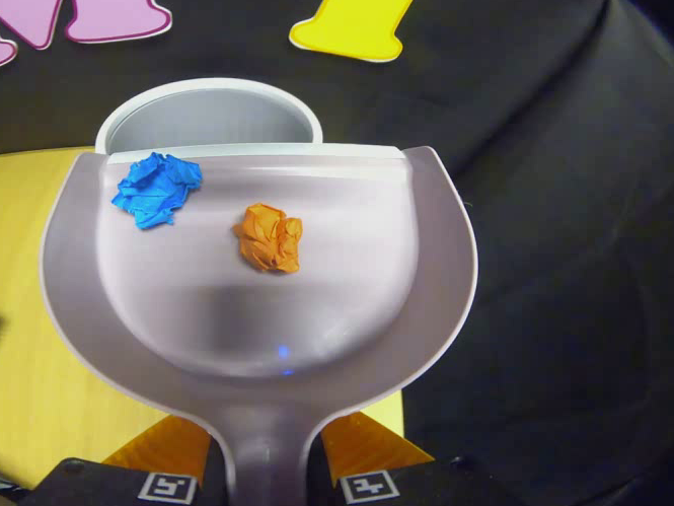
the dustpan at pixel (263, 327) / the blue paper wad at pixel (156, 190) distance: 10.2 centimetres
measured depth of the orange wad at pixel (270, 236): 16.2 centimetres
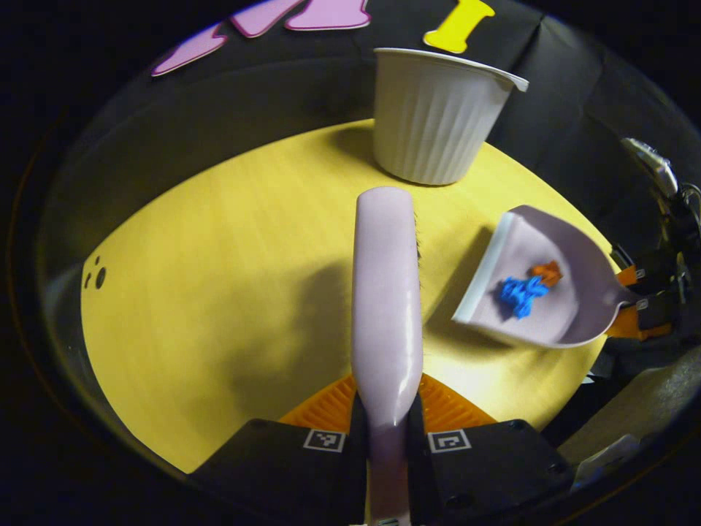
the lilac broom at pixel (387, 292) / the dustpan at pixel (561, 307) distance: 25.7 centimetres
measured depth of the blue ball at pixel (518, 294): 20.4 centimetres
